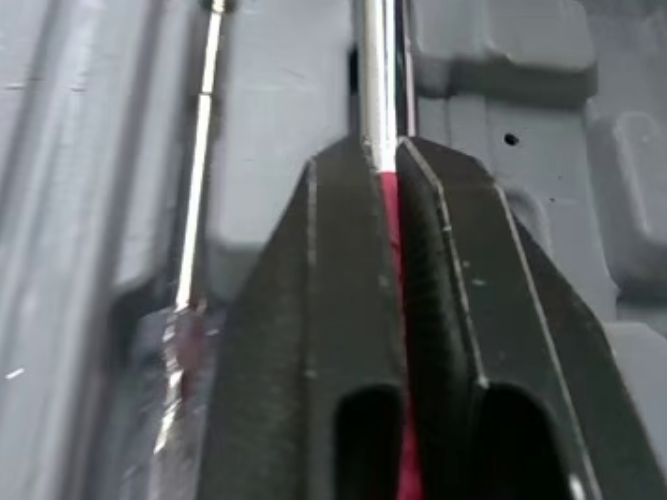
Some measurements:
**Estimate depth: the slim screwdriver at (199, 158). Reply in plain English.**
The slim screwdriver at (199, 158) has a depth from the camera of 11.1cm.

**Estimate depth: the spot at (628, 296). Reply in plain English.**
The spot at (628, 296) has a depth from the camera of 12.5cm.

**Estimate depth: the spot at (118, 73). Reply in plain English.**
The spot at (118, 73) has a depth from the camera of 11.2cm.

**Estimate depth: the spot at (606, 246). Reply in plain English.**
The spot at (606, 246) has a depth from the camera of 12.5cm.

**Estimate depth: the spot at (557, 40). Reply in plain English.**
The spot at (557, 40) has a depth from the camera of 13.5cm.

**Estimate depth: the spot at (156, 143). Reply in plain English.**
The spot at (156, 143) has a depth from the camera of 11.2cm.

